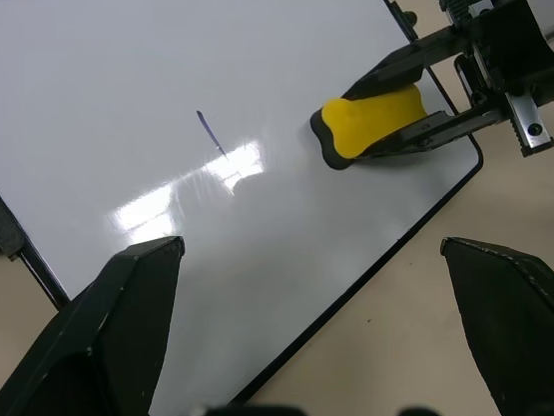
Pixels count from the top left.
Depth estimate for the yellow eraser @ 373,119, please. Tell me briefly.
Close to 8.2 in.
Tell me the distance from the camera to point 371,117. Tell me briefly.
It's about 8.2 in away.
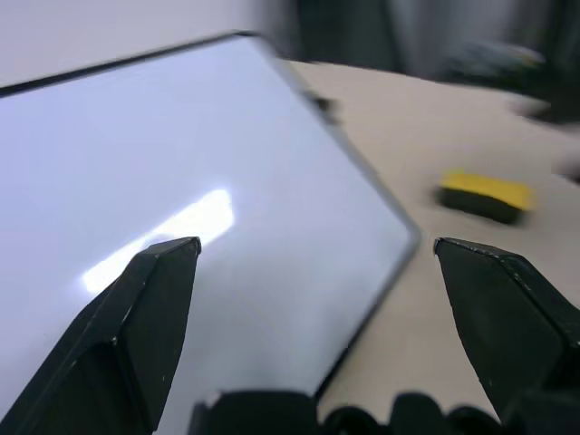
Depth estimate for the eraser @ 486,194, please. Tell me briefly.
Close to 11.1 in.
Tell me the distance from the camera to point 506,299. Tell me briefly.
It's about 2.9 in away.
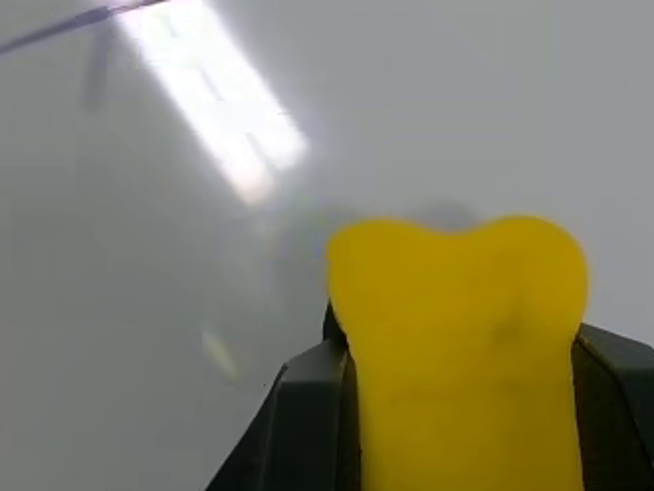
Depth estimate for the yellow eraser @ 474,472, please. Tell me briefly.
Close to 3.3 in.
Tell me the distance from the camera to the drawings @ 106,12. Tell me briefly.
It's about 5.5 in away.
